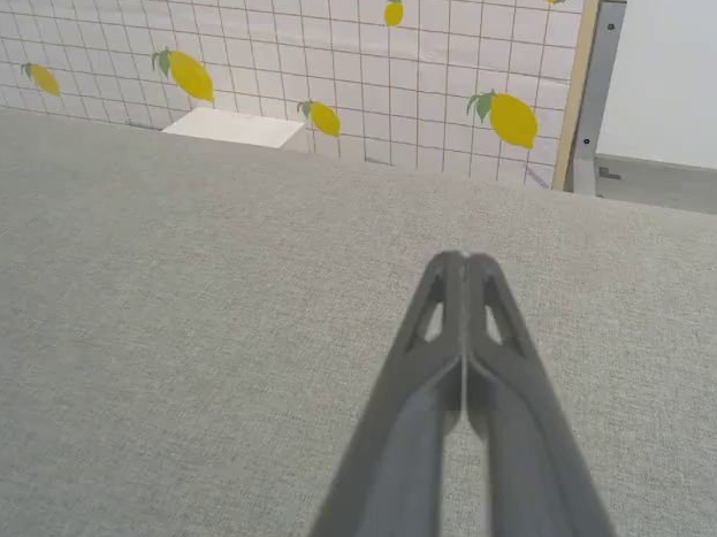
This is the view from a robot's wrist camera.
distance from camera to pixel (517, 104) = 0.861 metres
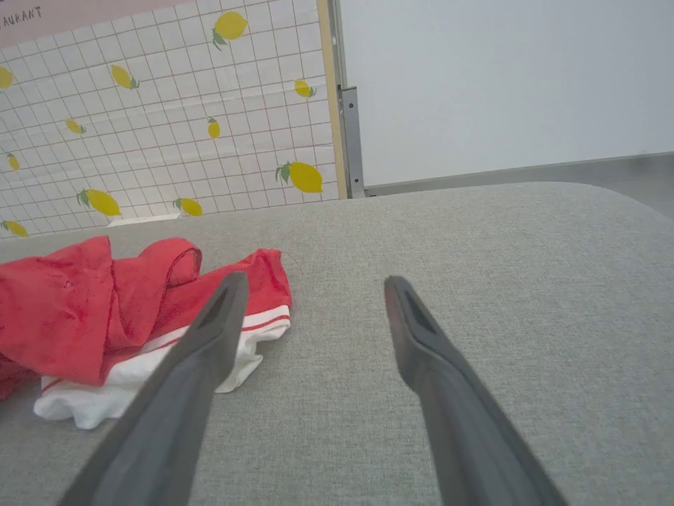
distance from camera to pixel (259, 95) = 0.777 metres
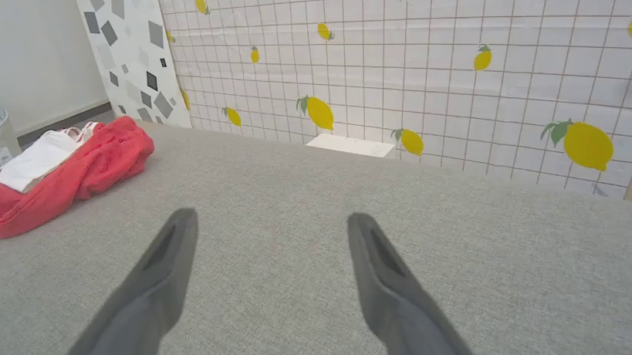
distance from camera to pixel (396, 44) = 0.876 metres
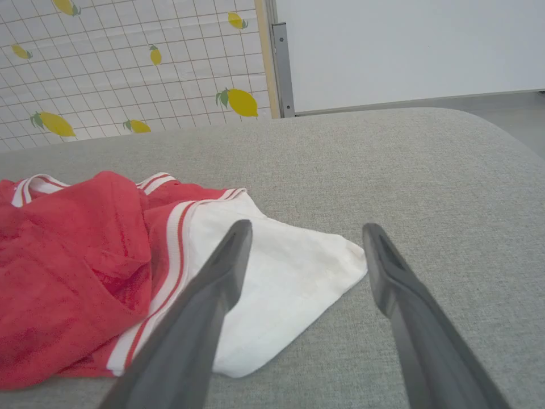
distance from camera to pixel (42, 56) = 0.773 metres
